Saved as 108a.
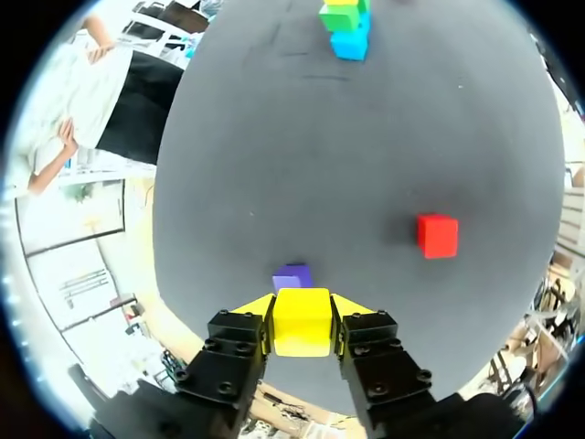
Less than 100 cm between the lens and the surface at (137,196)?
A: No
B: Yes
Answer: A
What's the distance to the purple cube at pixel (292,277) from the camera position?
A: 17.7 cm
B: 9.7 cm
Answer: A
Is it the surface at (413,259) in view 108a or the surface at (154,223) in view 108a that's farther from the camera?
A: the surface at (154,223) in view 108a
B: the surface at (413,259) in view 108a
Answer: A
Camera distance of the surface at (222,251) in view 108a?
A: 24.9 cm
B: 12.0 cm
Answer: A
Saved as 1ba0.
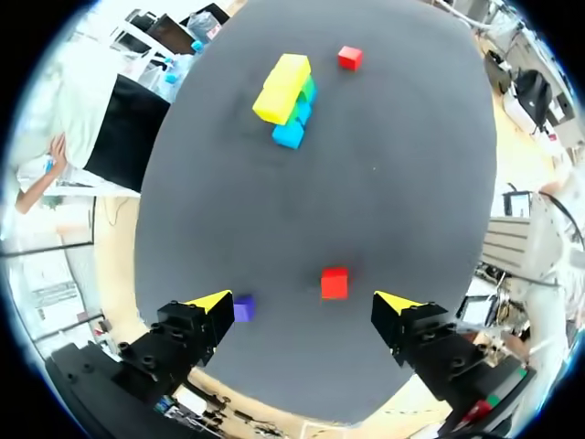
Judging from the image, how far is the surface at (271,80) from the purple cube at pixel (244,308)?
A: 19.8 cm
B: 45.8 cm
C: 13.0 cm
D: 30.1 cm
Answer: D
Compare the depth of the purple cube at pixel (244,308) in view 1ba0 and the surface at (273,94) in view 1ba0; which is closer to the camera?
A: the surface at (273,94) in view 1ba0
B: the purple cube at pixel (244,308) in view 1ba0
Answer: A
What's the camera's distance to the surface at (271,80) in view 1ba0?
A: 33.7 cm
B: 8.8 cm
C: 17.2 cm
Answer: C
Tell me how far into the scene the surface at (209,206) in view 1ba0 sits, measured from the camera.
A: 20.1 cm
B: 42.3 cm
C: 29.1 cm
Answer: C
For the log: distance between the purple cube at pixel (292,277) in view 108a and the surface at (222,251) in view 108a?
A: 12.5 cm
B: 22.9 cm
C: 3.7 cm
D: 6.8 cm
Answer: A
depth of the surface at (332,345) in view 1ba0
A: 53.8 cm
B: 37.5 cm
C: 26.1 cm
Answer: C
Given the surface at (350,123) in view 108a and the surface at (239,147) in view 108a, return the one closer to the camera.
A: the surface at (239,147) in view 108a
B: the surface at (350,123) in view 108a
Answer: B
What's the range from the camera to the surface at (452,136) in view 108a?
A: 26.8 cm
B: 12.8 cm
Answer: B
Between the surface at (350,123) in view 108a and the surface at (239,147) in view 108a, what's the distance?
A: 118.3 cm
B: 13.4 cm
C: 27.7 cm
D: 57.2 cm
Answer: B
